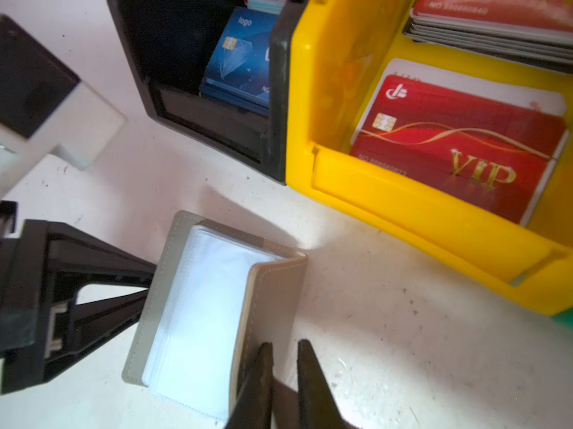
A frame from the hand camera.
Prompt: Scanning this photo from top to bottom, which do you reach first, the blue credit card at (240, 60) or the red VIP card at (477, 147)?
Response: the blue credit card

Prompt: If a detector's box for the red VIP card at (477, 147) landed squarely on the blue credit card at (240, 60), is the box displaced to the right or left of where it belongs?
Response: left

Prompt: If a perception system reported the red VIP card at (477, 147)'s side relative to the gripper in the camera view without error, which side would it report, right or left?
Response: right

